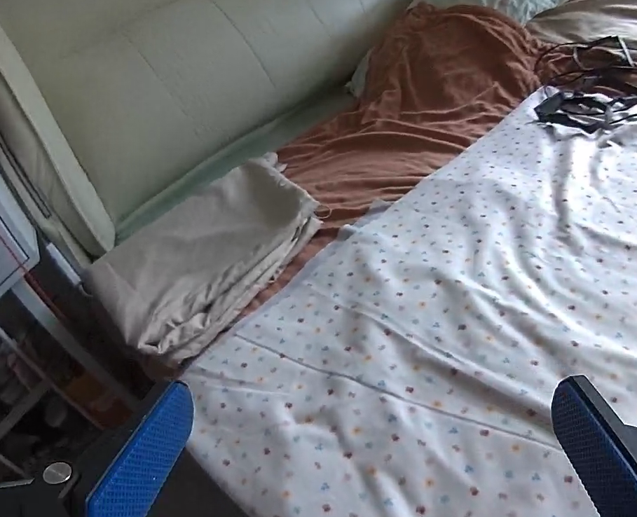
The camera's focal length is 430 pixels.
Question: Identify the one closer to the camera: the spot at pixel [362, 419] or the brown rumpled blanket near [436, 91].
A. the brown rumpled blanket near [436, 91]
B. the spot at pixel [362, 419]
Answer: B.

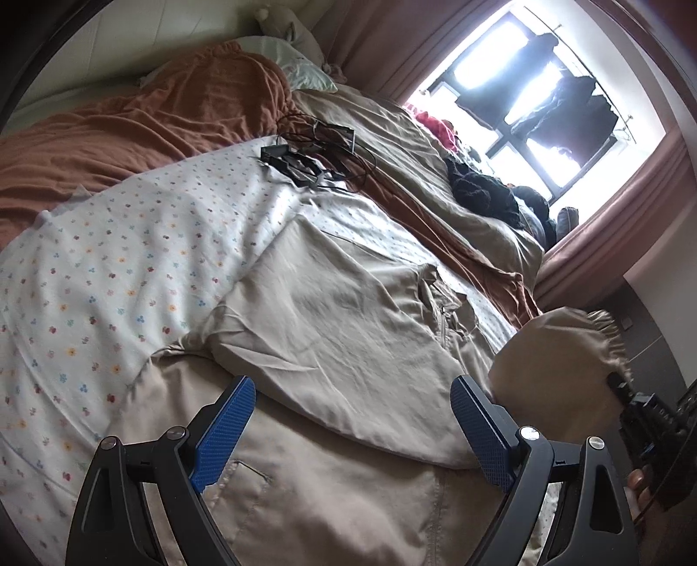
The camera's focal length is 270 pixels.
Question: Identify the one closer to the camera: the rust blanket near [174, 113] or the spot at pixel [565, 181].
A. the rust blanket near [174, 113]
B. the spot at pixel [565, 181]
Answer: A.

